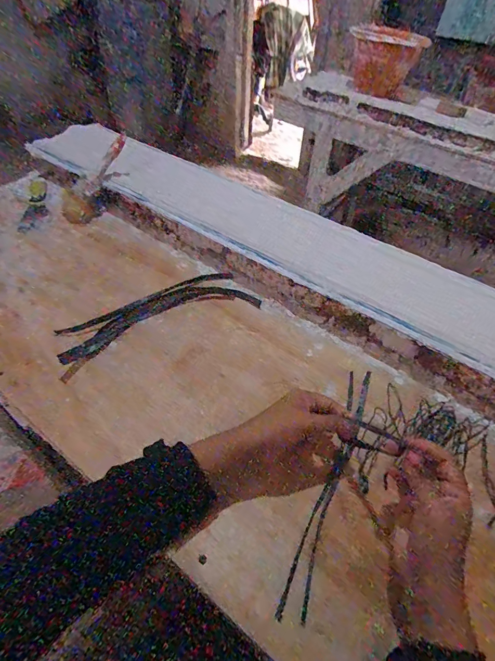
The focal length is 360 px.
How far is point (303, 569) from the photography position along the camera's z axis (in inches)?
13.75

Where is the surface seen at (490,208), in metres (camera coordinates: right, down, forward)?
(0.752, -0.378, 1.105)

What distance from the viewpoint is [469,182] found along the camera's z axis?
3.680ft

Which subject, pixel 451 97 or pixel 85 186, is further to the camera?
pixel 451 97

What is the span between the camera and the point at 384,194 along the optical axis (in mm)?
1296

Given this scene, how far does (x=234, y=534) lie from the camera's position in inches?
14.33

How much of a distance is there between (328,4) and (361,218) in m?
1.229

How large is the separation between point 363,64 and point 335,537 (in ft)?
4.469

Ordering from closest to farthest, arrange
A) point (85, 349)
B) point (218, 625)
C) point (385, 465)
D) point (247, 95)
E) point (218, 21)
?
1. point (218, 625)
2. point (385, 465)
3. point (85, 349)
4. point (218, 21)
5. point (247, 95)

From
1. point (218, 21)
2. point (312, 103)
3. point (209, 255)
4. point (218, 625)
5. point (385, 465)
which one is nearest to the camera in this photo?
point (218, 625)

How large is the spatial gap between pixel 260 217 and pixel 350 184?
766 mm

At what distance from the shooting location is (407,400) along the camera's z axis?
48.1 cm

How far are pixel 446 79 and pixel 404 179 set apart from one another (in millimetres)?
309

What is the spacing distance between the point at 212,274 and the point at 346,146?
987 mm

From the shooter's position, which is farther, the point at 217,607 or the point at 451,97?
the point at 451,97

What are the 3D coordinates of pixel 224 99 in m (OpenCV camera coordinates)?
(-0.133, -1.352, 2.090)

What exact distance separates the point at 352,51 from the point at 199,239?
102.4 cm

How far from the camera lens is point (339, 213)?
4.622 feet

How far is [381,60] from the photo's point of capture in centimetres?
112.9

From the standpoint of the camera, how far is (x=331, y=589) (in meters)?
0.338

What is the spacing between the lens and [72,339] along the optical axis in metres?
0.492

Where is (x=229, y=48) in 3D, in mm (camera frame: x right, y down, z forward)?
(-102, -1560, 1974)

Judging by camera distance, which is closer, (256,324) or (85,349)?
(85,349)
